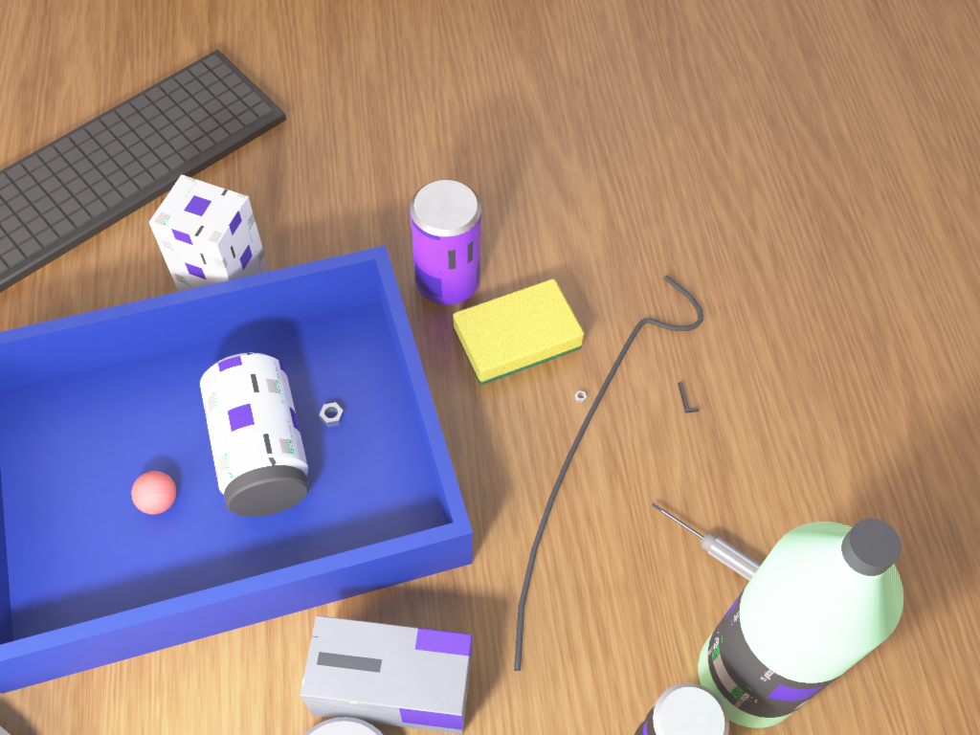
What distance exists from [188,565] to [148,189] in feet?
1.364

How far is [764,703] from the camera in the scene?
2.609 feet

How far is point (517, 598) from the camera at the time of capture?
2.996 ft

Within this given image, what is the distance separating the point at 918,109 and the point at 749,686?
0.739 metres

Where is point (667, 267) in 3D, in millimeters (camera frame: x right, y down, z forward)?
(183, -103, 1089)

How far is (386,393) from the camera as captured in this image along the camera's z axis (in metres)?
1.007

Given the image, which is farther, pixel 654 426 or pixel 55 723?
pixel 654 426

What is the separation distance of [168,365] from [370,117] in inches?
14.48

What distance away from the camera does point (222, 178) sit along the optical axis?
1.136m

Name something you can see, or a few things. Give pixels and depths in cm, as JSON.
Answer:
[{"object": "box", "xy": [207, 234], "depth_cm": 95.3}, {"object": "can", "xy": [446, 241], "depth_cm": 96.4}]

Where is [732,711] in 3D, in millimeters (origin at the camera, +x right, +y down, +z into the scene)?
(194, 275, 845)

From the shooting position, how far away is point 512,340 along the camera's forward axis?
39.70 inches

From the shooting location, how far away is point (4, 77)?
120.2 centimetres

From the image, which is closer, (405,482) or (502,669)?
(502,669)

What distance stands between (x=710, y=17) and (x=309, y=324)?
62.6cm

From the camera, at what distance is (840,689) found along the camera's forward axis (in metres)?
0.880

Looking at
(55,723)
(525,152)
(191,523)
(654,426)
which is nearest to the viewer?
(55,723)

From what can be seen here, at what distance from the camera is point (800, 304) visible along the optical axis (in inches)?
42.11
